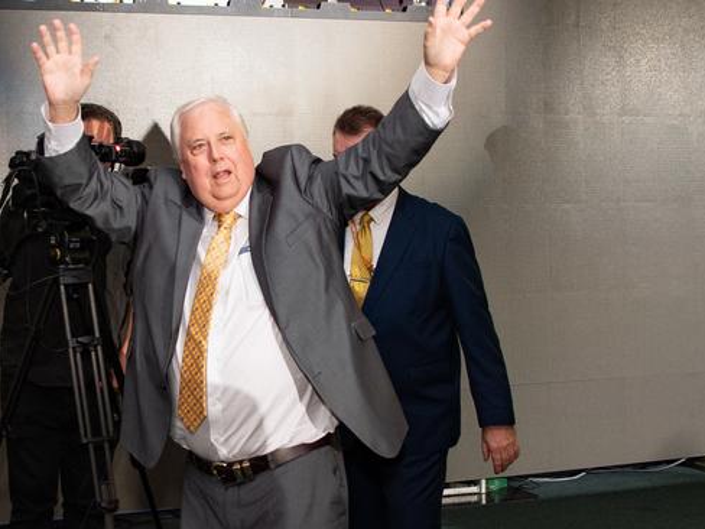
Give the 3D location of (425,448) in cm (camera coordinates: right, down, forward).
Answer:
(19, 47, 287)

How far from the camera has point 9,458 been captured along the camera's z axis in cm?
343

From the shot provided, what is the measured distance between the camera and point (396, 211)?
9.88ft

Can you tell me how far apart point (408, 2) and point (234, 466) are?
10.5ft

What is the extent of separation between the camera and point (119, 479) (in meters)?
4.52

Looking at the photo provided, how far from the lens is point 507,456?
113 inches

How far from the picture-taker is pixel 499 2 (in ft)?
16.3

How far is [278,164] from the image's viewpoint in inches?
87.0

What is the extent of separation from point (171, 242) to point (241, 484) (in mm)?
487

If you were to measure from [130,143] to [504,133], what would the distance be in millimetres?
2398

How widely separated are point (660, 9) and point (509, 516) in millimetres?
2422

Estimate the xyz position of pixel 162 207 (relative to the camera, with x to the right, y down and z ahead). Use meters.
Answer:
(-0.38, -0.11, 2.23)

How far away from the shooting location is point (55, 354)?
3360 mm

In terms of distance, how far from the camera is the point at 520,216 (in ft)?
16.4

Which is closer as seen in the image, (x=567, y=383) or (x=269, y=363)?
(x=269, y=363)

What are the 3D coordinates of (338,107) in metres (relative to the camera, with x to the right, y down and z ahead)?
(-0.06, -0.66, 4.74)

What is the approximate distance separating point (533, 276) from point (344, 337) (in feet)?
9.99

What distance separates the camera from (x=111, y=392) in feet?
10.5

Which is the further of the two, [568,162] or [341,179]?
[568,162]

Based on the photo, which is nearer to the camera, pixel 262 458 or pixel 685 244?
pixel 262 458

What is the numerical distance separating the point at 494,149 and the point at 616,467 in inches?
64.3
